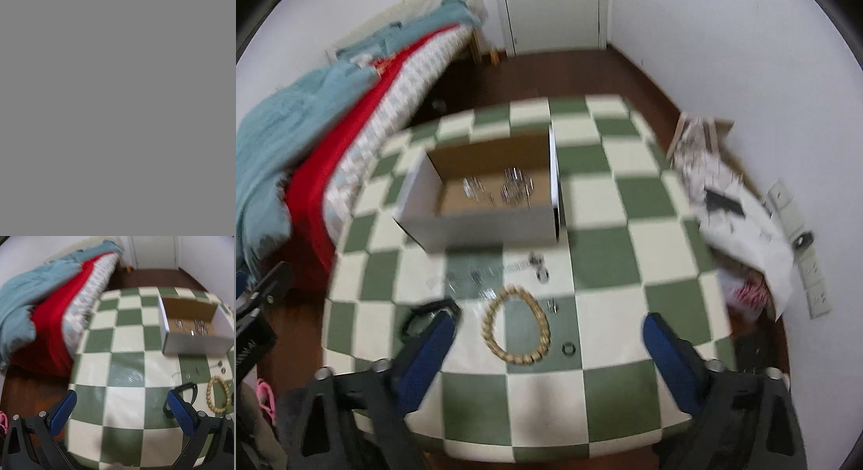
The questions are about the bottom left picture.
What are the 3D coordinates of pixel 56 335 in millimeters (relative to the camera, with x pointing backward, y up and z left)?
(-344, 62, 213)

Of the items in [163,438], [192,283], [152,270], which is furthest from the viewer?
[152,270]

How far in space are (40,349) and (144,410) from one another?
1.526 ft

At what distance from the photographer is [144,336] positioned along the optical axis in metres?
0.261

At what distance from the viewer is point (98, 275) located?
596 mm

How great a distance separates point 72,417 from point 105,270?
0.920 meters

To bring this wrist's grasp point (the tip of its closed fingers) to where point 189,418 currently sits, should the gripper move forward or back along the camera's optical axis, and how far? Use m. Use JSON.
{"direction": "back", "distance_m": 0.071}

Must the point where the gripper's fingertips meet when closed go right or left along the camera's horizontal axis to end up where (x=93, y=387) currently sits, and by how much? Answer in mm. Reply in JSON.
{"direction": "left", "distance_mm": 56}

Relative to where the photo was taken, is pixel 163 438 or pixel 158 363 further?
pixel 158 363

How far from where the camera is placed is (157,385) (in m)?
0.194

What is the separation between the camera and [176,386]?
184 mm

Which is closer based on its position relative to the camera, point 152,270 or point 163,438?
point 163,438

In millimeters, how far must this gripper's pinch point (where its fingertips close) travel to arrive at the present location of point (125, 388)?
83

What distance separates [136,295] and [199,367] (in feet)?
1.059

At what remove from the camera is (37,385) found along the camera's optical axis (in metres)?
0.787

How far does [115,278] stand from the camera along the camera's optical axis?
63.92 inches

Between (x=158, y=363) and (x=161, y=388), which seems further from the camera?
(x=158, y=363)

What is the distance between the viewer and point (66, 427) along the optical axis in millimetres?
181

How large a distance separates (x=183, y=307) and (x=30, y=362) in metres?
0.749

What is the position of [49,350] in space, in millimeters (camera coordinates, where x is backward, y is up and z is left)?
(-395, 15, 278)

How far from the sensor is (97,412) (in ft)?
0.626

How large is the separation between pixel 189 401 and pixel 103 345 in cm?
23.0

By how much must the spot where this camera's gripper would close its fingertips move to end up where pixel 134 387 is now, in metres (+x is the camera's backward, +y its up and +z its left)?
(-0.074, -0.026, -0.028)

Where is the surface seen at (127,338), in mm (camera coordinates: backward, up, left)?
(-269, 34, -25)

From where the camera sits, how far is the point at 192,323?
24.9 cm

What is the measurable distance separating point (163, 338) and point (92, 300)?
1.274ft

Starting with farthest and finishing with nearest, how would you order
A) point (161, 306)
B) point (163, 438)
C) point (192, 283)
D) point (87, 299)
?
point (192, 283) > point (87, 299) > point (161, 306) > point (163, 438)
